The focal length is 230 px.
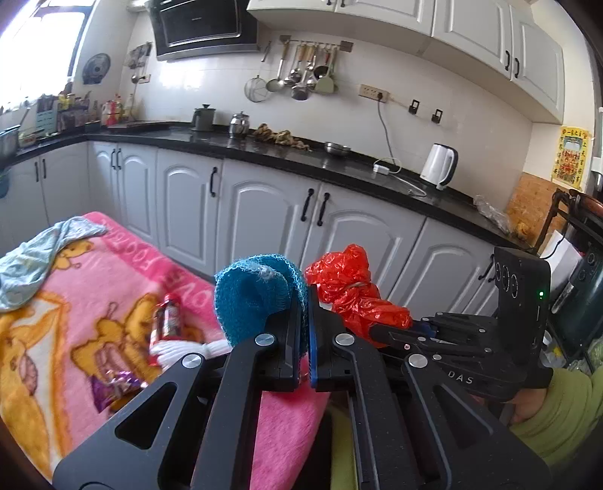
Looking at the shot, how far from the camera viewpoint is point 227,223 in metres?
0.953

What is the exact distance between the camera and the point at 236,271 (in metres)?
0.101

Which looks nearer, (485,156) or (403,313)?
(403,313)

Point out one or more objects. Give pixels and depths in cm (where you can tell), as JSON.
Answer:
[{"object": "purple foil wrapper", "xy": [117, 385]}, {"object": "pale blue cloth", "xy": [34, 260]}, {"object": "red snack packet", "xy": [170, 317], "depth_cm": 30.0}, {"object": "pink blanket", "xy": [124, 271], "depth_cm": 37.3}, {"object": "red bag", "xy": [351, 290], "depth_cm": 20.8}, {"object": "black counter", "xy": [302, 158]}]

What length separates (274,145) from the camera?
1.034m

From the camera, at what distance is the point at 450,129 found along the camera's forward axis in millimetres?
1012

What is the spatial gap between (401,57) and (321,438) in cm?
157.0

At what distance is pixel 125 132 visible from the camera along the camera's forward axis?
3.031 ft

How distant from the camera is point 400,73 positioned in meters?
0.958

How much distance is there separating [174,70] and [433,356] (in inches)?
80.00

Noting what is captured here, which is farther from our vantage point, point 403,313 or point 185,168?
point 185,168

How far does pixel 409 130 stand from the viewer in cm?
108.3

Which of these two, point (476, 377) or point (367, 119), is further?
point (367, 119)

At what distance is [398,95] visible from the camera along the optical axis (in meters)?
1.018

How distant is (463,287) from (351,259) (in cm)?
87.7

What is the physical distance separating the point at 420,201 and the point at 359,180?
0.220m

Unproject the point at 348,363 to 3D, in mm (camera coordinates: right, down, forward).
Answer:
(16, 43, 72)

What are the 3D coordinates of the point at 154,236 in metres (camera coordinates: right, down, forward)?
(-0.829, -0.017, 1.126)
